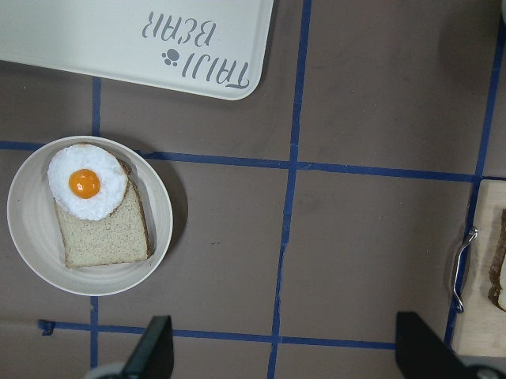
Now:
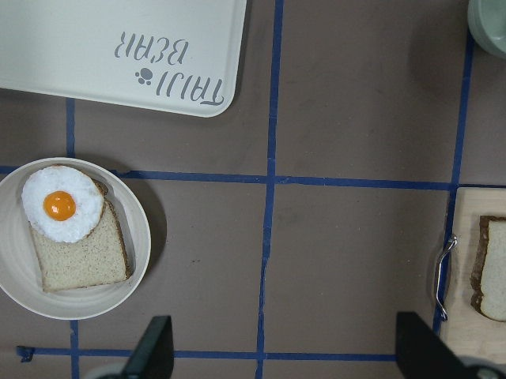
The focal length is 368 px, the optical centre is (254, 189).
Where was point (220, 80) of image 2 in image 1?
[246, 63]
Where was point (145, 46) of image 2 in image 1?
[173, 27]
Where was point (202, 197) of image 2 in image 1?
[223, 181]
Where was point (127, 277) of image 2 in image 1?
[148, 256]
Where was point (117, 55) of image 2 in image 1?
[144, 35]
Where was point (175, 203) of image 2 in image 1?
[197, 185]
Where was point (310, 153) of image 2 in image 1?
[333, 140]
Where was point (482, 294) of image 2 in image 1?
[501, 288]
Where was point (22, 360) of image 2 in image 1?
[43, 333]
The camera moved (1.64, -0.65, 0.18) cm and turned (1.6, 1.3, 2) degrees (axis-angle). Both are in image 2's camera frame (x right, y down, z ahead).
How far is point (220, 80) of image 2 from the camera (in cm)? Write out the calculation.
Same point in image 1: (246, 63)
Lens distortion: small
Without the rotation = (246, 63) rotated by (-1.6, -1.3, -2) degrees = (234, 75)
Disparity in x = 234 - 220 = 14 px
Pixels from centre = 234 - 254 = -20 px
Depth = (focal length · move right - pixels from centre · move ahead) / disparity = (368 · 1.64 - (-20) · 0.18) / 14 = (603.52 - (-3.6)) / 14 = 607.12 / 14 = 43.4 cm
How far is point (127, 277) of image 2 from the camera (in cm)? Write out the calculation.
Same point in image 1: (148, 256)
Lens distortion: small
Without the rotation = (148, 256) rotated by (-1.6, -1.3, -2) degrees = (141, 271)
Disparity in x = 141 - 127 = 14 px
Pixels from centre = 141 - 254 = -113 px
Depth = (focal length · move right - pixels from centre · move ahead) / disparity = (368 · 1.64 - (-113) · 0.18) / 14 = (603.52 - (-20.34)) / 14 = 623.86 / 14 = 44.6 cm
